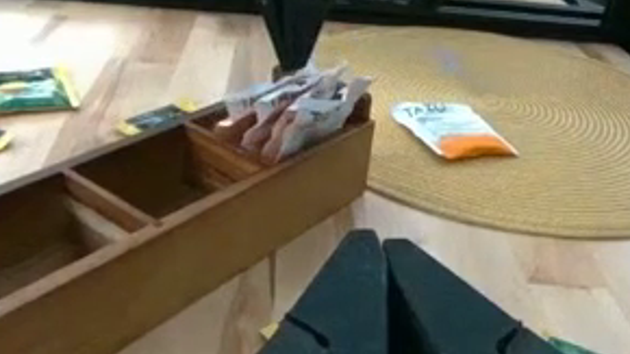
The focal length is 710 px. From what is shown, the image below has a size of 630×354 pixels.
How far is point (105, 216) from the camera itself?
31.4 centimetres

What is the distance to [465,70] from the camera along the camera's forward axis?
63.2 centimetres

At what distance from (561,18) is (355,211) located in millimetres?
462

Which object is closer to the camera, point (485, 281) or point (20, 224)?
point (20, 224)

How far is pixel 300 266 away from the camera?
0.362 m

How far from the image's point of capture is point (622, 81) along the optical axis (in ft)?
2.118

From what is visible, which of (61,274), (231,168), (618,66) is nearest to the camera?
(61,274)

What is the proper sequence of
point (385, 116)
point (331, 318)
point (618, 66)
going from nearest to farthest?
point (331, 318), point (385, 116), point (618, 66)

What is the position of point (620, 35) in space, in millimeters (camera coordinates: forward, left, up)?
(743, -329, 152)

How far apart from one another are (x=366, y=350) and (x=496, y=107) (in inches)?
20.55

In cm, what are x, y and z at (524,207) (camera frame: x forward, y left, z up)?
(43.1, -12.9, -1.8)

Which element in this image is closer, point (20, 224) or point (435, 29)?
point (20, 224)

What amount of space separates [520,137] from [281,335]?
0.476m

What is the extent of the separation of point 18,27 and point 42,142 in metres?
0.232

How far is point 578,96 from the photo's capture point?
23.70 inches

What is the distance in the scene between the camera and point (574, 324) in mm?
338

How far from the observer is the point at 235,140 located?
37.3 cm

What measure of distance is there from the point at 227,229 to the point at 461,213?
15.4 centimetres

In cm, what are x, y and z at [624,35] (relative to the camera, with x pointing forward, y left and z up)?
(74.3, -33.3, 15.2)

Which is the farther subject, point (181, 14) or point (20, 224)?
point (181, 14)

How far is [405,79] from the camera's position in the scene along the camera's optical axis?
1.975ft

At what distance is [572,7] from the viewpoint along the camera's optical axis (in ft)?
2.555

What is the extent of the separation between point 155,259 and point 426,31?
0.502 metres
